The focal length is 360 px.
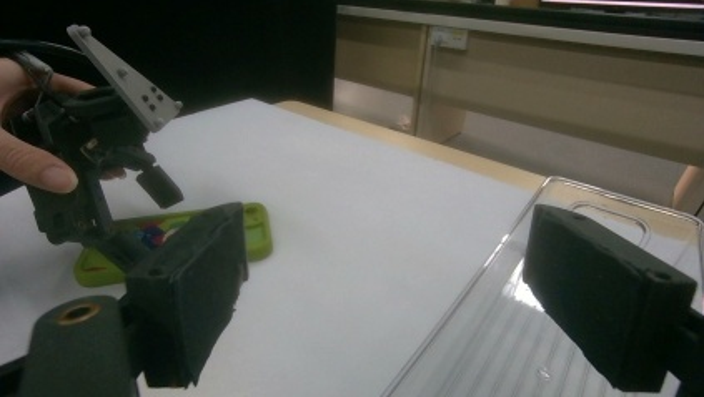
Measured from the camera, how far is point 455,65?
164.3cm

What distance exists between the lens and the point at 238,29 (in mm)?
1319

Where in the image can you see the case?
(250, 236)

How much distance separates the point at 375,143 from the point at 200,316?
47.1 cm

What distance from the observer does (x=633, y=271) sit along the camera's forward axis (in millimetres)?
67

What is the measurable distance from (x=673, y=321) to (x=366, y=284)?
231mm

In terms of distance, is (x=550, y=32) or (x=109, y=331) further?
(x=550, y=32)

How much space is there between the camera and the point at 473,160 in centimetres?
53.8

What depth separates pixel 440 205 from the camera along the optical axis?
0.390 m

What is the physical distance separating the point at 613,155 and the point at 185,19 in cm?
228.6

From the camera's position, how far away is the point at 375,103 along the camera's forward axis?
273.7 cm

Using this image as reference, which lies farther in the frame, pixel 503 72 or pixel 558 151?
pixel 558 151

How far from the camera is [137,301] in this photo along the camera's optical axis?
0.061m

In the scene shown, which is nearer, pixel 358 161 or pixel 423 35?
pixel 358 161

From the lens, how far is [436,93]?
1764 millimetres

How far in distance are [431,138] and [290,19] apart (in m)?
0.973

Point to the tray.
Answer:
(583, 188)

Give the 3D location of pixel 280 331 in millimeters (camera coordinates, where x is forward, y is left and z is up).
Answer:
(247, 49, -91)

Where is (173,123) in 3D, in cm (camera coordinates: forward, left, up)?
(57.1, 28.2, 11.9)
